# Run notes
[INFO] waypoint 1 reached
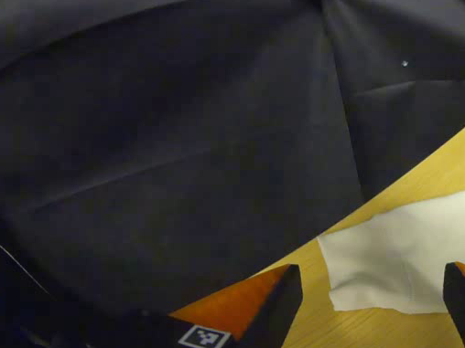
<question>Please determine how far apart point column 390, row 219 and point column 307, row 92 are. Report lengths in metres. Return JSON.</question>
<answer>{"answer_m": 0.446}</answer>
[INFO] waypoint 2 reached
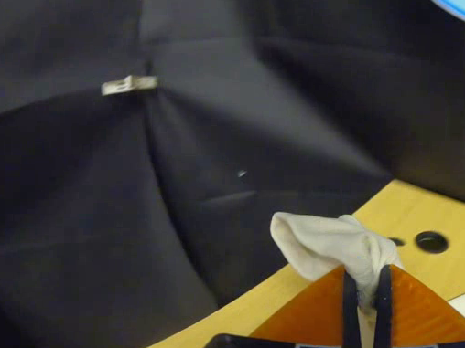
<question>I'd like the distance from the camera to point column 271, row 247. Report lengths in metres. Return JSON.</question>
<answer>{"answer_m": 0.700}</answer>
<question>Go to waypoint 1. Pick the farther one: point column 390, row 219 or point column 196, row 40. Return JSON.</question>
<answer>{"answer": "point column 196, row 40"}</answer>
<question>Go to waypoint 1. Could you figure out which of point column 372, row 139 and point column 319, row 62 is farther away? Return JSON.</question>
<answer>{"answer": "point column 372, row 139"}</answer>
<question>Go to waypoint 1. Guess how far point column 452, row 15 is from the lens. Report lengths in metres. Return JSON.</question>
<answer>{"answer_m": 0.401}</answer>
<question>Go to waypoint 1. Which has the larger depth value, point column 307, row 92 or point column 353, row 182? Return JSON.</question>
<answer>{"answer": "point column 353, row 182"}</answer>
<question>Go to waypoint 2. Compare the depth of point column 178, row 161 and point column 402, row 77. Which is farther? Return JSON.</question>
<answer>{"answer": "point column 178, row 161"}</answer>
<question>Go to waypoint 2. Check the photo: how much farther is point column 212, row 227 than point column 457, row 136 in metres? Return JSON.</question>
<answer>{"answer_m": 0.371}</answer>
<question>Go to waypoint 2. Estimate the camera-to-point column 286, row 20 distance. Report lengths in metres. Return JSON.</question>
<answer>{"answer_m": 0.418}</answer>
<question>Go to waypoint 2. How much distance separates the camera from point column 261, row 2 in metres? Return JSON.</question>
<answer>{"answer_m": 0.434}</answer>
